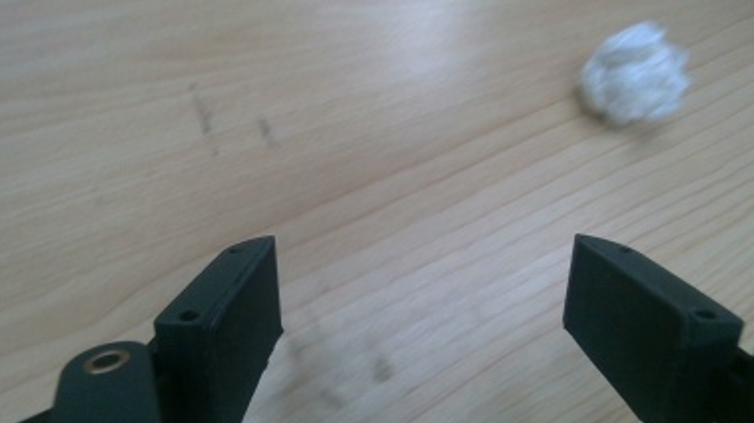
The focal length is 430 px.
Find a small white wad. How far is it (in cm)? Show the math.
Location: (637, 82)
Edge pixels: (605, 43), (665, 114)
Size in pixels = sqrt((665 - 605)^2 + (114 - 43)^2) = 93 px
Actual size: about 3.6 cm
Distance from the camera = focal length * actual size / size in pixels = 430 * 3.6 / 93 = 16.6 cm
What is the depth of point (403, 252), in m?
0.148
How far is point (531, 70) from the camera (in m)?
0.192
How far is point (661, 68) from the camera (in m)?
0.161
